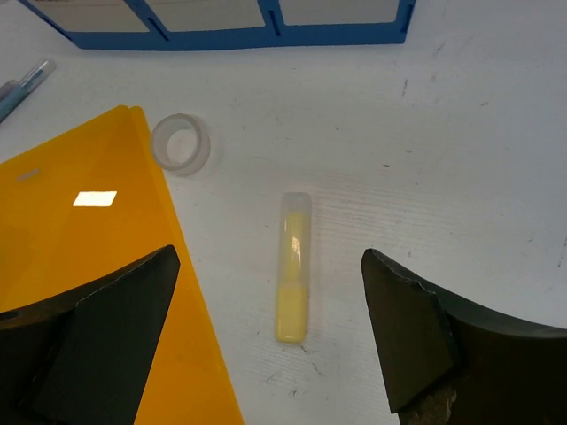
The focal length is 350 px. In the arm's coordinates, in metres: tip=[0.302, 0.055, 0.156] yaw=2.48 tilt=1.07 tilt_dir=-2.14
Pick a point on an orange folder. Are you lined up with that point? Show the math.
Orange folder: pixel (59, 245)
Going straight down, the gripper lands at: (303, 266)
Error right in the image ≈ -0.232 m
Error up in the image ≈ 0.020 m
Image right, in the arm's axes = (cos(yaw), sin(yaw)) = (cos(2.48), sin(2.48)) = (-0.789, 0.614)
Image up, in the arm's axes = (-sin(yaw), cos(yaw)) = (-0.614, -0.789)
Move = error right × image right + error up × image up = -0.232 × (-0.789, 0.614) + 0.020 × (-0.614, -0.789) = (0.171, -0.158) m
New position = tip + move = (0.302, 0.055) + (0.171, -0.158) = (0.473, -0.103) m
Distance to move = √(0.171² + (-0.158)²) = 0.233 m
Lined up (within 0.02 m)? 0.233 ≥ 0.02, so no
